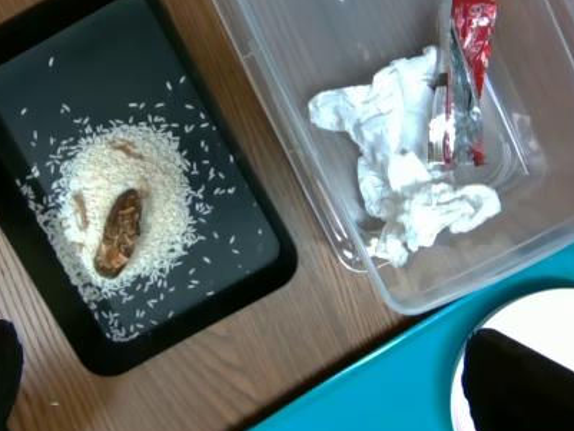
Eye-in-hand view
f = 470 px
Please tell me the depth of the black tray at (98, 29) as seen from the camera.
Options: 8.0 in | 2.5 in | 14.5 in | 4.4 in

14.5 in

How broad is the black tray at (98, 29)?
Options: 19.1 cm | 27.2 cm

19.1 cm

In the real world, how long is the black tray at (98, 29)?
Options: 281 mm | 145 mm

281 mm

